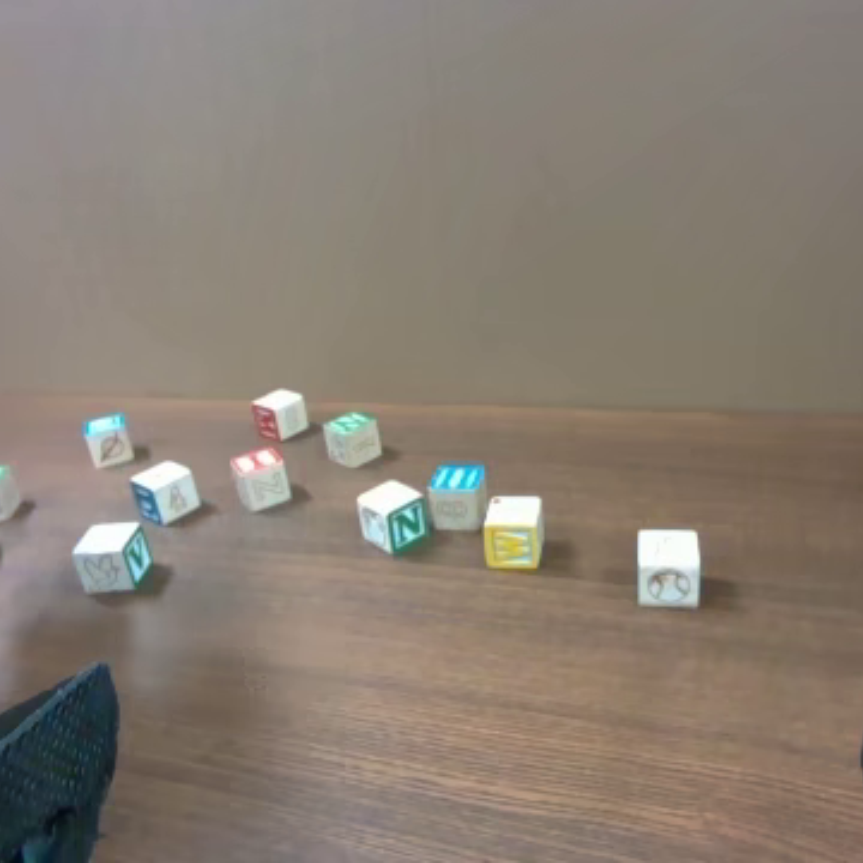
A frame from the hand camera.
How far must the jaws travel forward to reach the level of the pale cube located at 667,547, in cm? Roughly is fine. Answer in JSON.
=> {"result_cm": 27}
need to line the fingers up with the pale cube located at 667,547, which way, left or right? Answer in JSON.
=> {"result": "right"}
